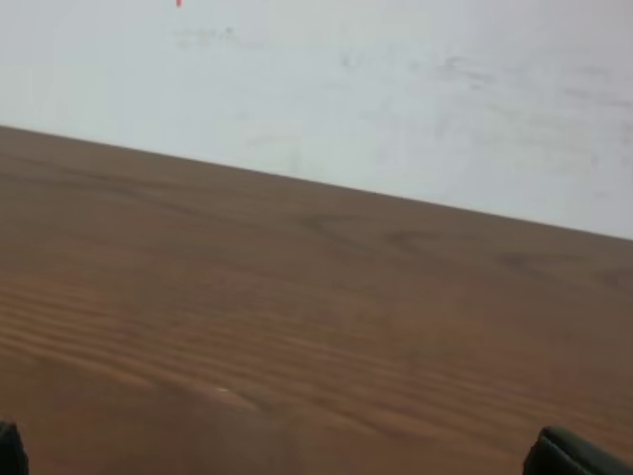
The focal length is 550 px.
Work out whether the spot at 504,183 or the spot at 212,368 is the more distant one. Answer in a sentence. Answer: Checking the spot at 504,183 against the spot at 212,368, the farther from the camera turns out to be the spot at 504,183.
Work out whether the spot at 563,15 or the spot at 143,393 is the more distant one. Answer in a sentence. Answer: Checking the spot at 563,15 against the spot at 143,393, the farther from the camera turns out to be the spot at 563,15.
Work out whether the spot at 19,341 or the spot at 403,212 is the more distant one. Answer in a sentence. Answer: Checking the spot at 19,341 against the spot at 403,212, the farther from the camera turns out to be the spot at 403,212.
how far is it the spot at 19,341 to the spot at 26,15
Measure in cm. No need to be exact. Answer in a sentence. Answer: Taking depth into account, the spot at 19,341 and the spot at 26,15 are 43 cm apart.
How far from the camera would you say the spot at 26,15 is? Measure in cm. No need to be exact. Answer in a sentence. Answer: The spot at 26,15 sits 59 cm from the camera.
